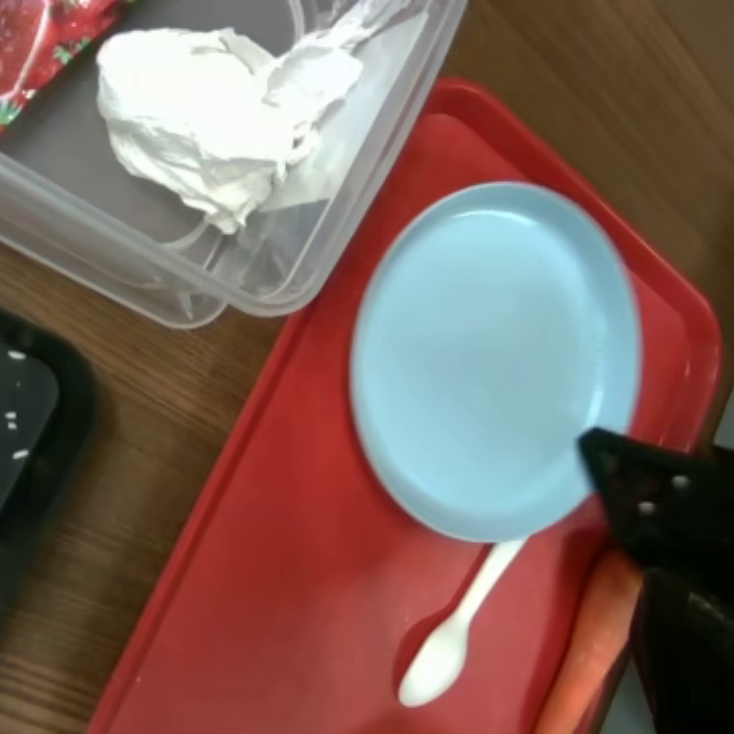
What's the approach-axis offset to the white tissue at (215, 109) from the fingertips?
7.5in
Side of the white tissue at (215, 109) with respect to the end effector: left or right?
Left
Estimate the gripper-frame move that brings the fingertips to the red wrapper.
Left 4.2in, up 3.0in, forward 8.0in
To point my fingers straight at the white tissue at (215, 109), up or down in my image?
Up
